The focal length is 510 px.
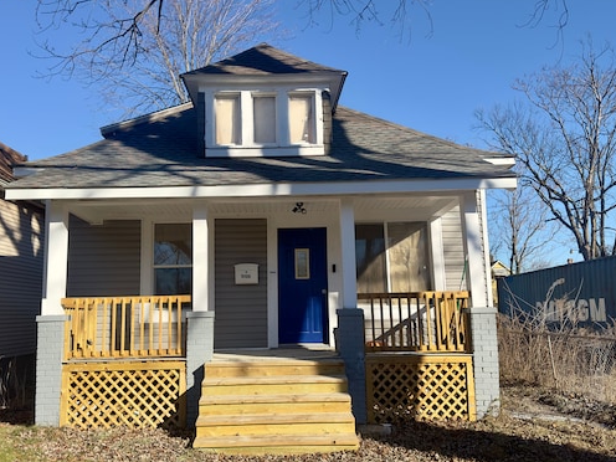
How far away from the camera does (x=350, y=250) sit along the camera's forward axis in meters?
7.07

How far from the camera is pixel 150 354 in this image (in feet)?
21.8

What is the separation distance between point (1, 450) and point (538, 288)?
16.2m

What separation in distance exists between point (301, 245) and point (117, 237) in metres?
3.25

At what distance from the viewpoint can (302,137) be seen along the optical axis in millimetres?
8577

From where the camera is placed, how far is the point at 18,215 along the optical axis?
10.7m

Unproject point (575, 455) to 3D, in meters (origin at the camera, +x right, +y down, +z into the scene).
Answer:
(2.68, 2.26, 5.24)

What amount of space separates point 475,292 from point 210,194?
3843 mm

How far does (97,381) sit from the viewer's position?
21.6 feet

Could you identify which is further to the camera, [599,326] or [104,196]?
[599,326]

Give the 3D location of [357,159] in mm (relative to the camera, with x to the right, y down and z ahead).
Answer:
(746, -1097, 7985)

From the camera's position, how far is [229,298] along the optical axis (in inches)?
348

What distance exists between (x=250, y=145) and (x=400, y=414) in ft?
15.2

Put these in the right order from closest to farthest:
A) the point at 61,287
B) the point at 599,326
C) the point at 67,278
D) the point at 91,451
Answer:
1. the point at 91,451
2. the point at 61,287
3. the point at 67,278
4. the point at 599,326

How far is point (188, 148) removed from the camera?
8.73 metres

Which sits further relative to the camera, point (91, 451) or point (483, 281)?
point (483, 281)

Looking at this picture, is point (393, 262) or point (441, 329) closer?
point (441, 329)

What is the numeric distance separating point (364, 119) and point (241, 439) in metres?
6.56

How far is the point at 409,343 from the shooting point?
7.11 m

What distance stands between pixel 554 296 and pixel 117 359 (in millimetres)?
14018

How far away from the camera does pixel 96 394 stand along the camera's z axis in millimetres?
6832

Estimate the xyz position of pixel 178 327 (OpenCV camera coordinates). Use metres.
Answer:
(-1.74, 1.29, 6.73)

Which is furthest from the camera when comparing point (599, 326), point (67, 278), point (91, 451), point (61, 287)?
point (599, 326)
